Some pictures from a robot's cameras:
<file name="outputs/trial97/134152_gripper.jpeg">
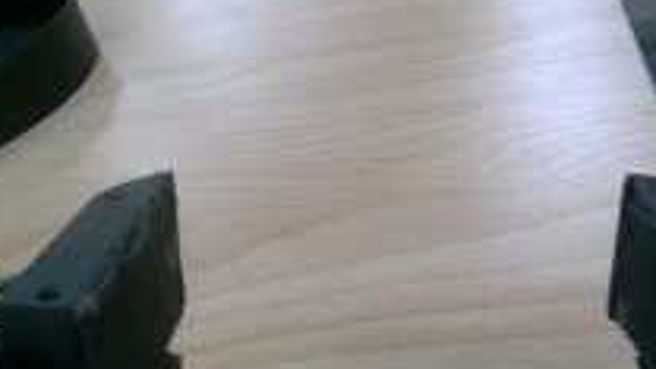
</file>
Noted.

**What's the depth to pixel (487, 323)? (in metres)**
0.159 m

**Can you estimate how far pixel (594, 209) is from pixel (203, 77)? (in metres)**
0.177 m

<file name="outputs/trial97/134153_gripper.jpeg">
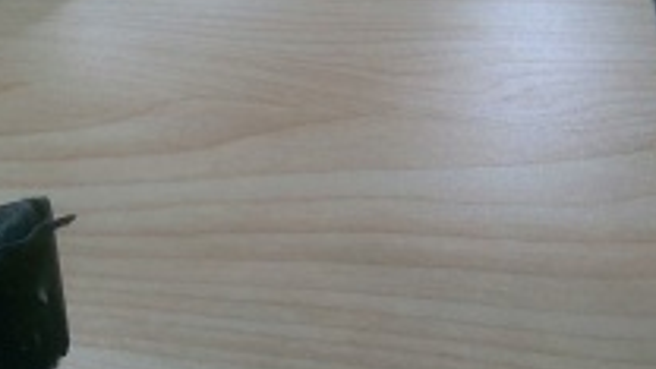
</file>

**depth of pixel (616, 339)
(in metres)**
0.138 m

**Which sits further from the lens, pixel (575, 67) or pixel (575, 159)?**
pixel (575, 67)

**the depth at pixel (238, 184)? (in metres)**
0.177 m

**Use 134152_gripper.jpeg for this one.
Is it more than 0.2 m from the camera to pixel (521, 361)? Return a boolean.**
false

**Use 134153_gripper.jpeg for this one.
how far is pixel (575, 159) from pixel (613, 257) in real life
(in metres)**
0.033 m

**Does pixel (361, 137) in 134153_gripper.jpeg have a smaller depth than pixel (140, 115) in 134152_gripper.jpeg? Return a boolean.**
true

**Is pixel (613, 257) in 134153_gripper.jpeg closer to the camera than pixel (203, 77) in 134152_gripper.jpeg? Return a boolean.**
true

